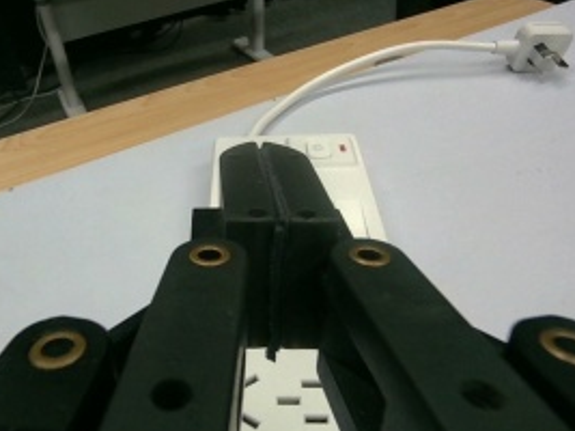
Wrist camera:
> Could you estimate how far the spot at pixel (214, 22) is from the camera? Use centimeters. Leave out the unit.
218.4
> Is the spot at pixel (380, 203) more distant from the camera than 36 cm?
Nope
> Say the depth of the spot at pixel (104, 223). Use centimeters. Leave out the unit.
26.4
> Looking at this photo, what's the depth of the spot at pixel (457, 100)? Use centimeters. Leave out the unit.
37.2
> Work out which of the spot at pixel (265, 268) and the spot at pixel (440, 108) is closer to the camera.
spot at pixel (265, 268)
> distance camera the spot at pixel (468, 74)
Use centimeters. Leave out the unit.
40.2
